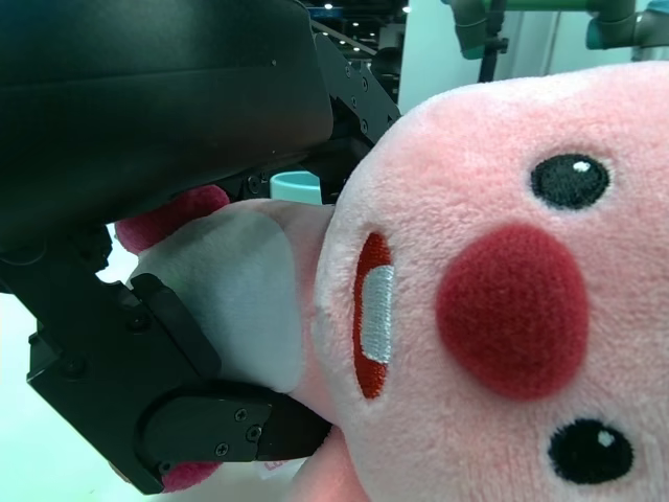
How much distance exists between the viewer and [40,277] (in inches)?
2.68

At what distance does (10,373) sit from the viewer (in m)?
0.23

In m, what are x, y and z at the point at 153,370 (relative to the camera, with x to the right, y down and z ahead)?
(-0.036, 0.023, 0.079)

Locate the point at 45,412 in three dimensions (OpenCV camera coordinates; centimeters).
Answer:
(-14.4, 7.9, 20.0)

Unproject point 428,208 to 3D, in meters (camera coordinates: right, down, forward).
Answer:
(0.013, -0.006, 0.063)

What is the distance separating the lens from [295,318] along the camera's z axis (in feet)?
0.27

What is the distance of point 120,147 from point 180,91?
0.01 m

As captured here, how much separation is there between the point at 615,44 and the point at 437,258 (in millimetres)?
1179

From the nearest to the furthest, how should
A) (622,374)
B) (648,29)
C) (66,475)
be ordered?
(622,374)
(66,475)
(648,29)

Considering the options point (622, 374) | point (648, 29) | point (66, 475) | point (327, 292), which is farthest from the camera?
point (648, 29)

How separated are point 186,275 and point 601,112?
7.9 centimetres

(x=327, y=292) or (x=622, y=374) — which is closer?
(x=622, y=374)

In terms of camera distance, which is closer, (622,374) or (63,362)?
(622,374)

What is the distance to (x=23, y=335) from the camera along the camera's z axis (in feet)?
0.86

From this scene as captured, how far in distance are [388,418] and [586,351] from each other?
3.0 centimetres

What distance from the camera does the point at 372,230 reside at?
0.07 meters

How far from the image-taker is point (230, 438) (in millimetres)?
87

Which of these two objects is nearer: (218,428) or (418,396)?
(418,396)

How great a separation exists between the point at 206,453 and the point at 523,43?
175.0cm

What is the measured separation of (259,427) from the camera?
0.09 metres

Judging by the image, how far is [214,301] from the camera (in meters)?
0.09

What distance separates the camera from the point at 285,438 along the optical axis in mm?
93
